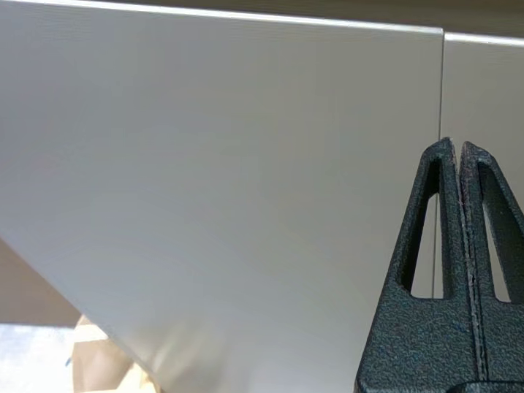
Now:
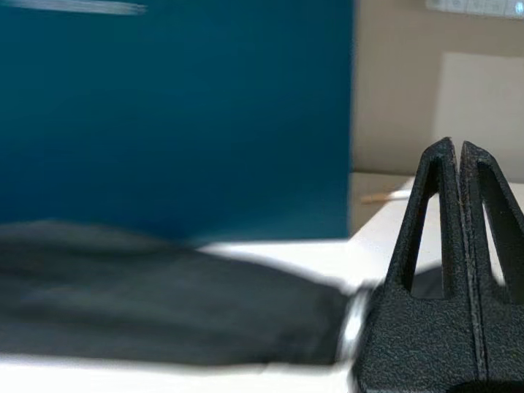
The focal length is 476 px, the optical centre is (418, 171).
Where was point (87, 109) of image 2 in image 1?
out of view
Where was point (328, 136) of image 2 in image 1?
out of view
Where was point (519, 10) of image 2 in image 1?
out of view
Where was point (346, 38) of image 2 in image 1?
out of view
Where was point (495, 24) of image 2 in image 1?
out of view
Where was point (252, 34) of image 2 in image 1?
out of view
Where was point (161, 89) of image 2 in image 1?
out of view
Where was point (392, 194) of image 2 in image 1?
out of view
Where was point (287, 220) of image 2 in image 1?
out of view
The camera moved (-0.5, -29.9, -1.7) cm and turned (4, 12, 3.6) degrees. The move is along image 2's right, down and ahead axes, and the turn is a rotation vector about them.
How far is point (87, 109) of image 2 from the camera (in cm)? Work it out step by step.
In image 1: out of view, so can't triangulate
Depth: about 30.5 cm
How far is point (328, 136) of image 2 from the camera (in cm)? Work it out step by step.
In image 1: out of view, so can't triangulate
Depth: about 34.0 cm
